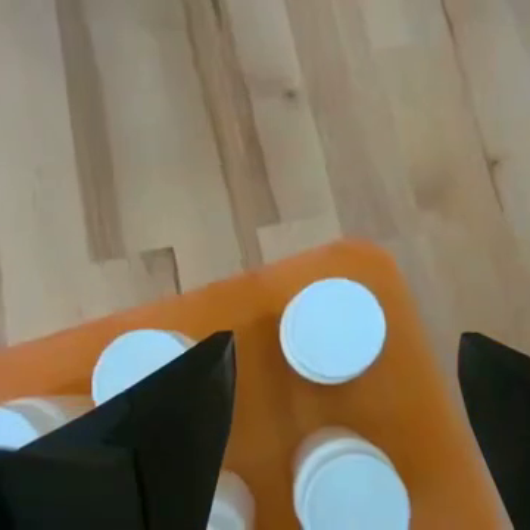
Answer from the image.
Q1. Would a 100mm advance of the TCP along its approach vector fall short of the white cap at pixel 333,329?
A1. No

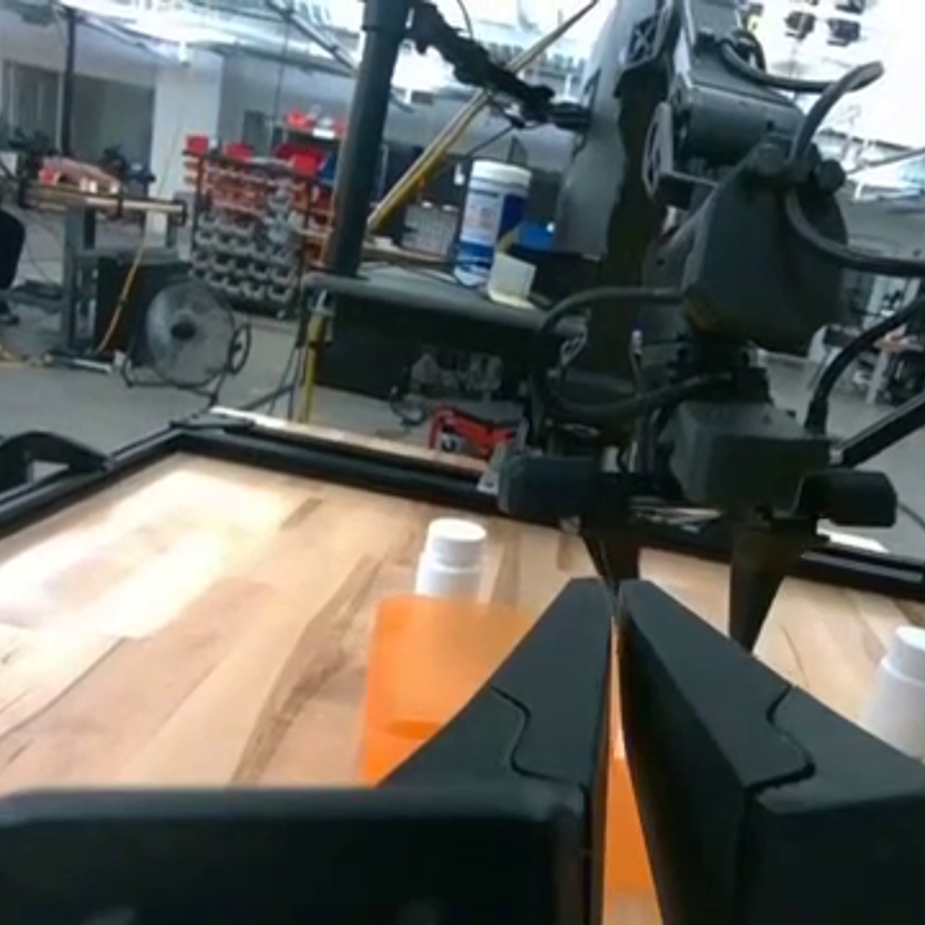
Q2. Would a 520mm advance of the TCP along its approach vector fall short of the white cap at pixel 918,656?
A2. No

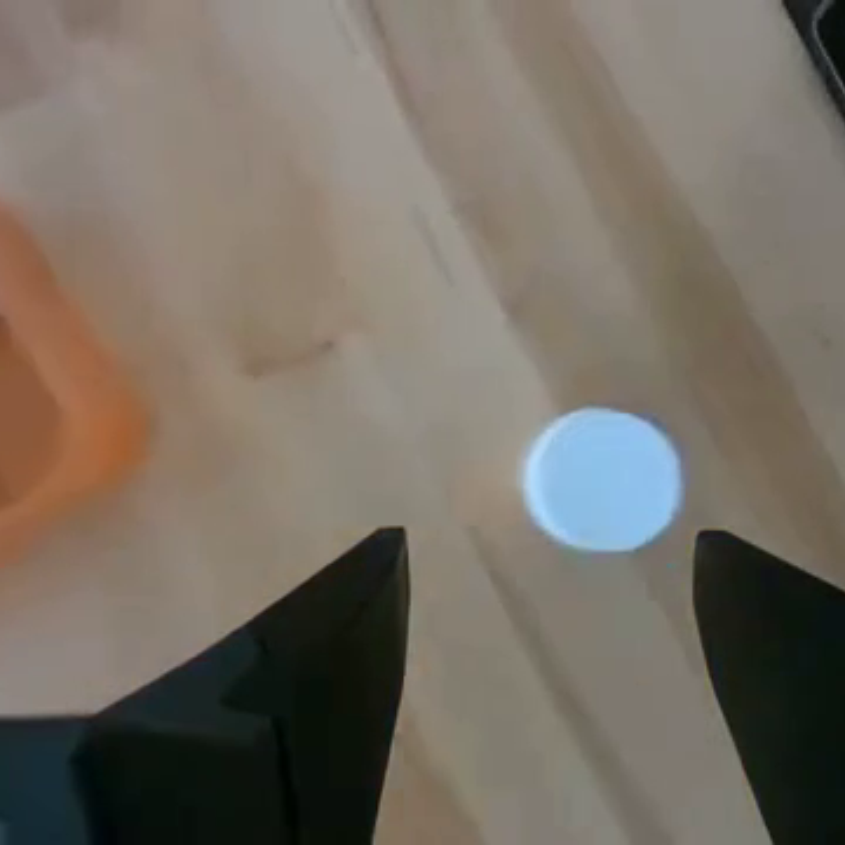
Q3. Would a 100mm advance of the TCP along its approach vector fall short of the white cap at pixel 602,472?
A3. No

